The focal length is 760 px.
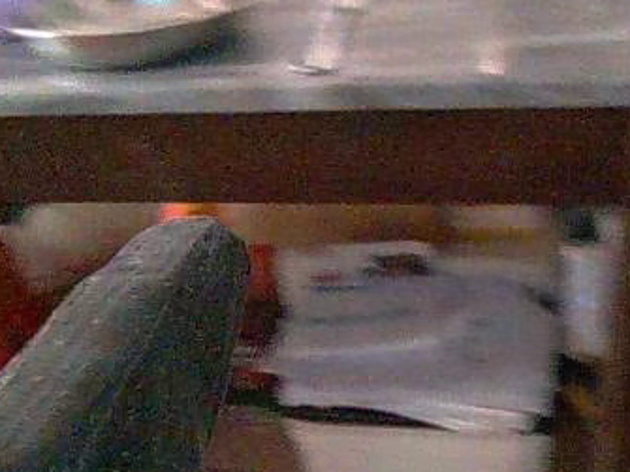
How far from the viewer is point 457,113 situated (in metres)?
0.44

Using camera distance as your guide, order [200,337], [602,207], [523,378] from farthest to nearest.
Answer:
[523,378]
[602,207]
[200,337]

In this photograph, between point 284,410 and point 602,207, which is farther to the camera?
point 284,410

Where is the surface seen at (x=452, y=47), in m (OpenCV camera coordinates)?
(0.085, -0.117, 0.465)

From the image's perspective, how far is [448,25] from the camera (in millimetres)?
505

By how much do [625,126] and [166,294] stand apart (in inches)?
15.77

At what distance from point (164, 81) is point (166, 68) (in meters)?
0.02

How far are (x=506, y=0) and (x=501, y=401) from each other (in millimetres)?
494

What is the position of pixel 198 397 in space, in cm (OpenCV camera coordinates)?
(-1.2, 1.7, 8.5)

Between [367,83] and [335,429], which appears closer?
[367,83]

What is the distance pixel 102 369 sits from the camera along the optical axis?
0.07m

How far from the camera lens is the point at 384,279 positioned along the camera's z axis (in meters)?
1.05

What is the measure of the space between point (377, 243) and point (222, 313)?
3.168 feet

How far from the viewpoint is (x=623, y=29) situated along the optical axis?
18.07 inches

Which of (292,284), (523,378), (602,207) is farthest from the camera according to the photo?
(292,284)

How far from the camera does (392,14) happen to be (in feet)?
1.80

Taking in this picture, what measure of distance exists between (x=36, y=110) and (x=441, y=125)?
0.819 feet

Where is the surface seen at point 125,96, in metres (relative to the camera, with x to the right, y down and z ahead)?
(-0.112, -0.084, 0.476)

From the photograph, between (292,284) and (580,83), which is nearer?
(580,83)

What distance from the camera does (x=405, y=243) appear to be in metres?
1.03

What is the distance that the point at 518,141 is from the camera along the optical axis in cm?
44.7

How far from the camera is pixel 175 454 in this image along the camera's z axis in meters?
0.08

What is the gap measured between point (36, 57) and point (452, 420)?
1.965ft
